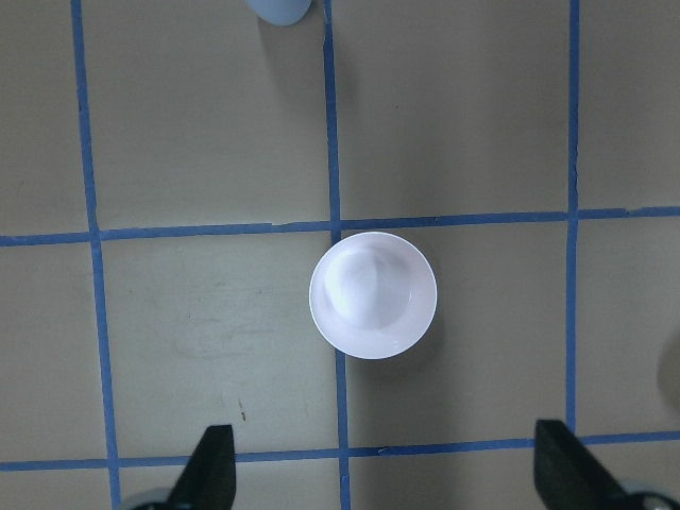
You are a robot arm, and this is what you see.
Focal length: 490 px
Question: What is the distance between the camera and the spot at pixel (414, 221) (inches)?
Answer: 19.6 in from the camera.

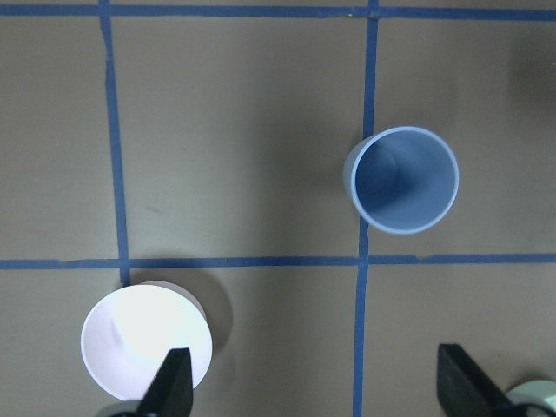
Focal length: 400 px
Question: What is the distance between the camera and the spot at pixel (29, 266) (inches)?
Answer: 17.1 in from the camera.

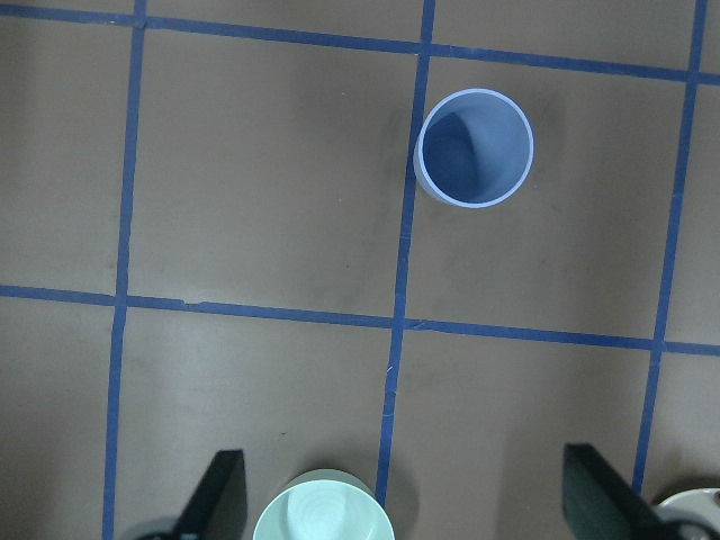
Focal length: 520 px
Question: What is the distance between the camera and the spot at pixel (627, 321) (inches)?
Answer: 18.5 in from the camera.

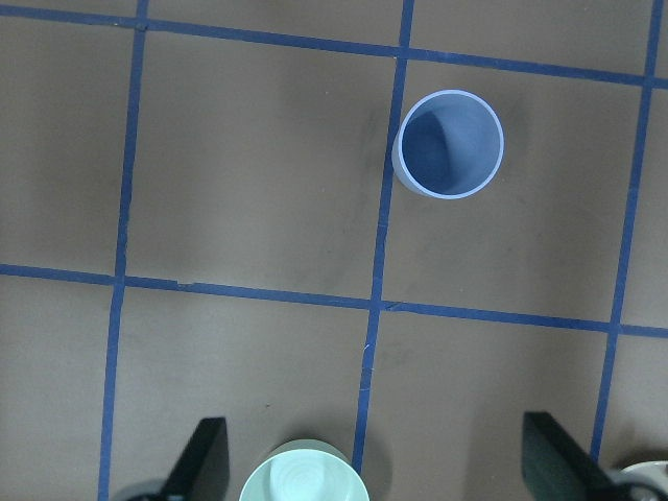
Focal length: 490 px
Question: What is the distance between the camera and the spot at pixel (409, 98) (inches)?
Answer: 17.8 in from the camera.

